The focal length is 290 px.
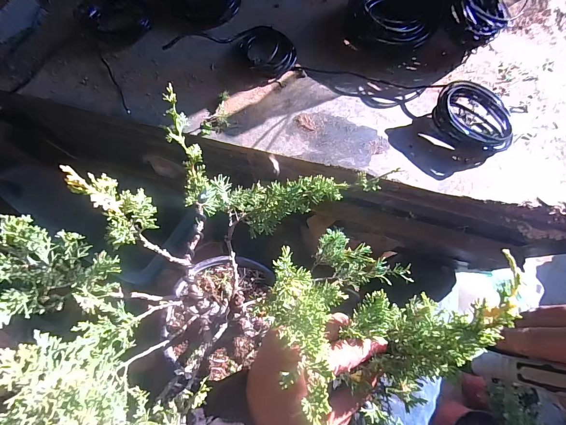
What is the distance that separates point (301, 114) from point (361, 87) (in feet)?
0.28

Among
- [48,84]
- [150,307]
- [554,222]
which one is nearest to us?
[150,307]

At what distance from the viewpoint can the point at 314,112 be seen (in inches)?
13.30

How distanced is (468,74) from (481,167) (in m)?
0.12

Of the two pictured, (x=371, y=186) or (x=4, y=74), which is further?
(x=4, y=74)

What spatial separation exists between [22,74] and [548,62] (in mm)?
639

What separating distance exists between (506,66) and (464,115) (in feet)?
0.30

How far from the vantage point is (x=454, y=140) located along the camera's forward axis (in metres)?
0.32

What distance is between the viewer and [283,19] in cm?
37.1

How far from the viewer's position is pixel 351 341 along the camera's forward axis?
0.23 meters

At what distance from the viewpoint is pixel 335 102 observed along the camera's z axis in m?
0.34

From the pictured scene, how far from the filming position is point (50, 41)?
36.0cm

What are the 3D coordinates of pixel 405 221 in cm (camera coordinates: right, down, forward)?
(16.0, 1.2, 37.6)

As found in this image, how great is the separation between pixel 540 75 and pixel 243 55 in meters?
0.36

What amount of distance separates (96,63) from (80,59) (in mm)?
21

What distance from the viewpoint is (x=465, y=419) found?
0.70 m

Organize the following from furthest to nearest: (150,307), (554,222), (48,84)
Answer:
(48,84), (554,222), (150,307)

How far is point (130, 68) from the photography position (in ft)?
1.16

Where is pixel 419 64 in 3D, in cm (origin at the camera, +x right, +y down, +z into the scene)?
(17.0, -18.3, 35.7)

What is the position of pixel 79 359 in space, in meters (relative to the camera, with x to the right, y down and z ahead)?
(-0.135, 0.097, 0.191)

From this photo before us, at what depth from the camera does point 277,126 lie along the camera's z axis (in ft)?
1.09

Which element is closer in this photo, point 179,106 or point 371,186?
point 371,186
